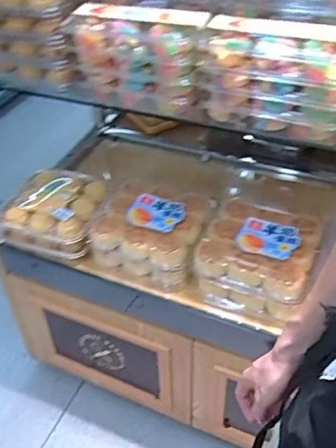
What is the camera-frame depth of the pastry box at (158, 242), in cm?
103.2
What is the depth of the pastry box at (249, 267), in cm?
97.2
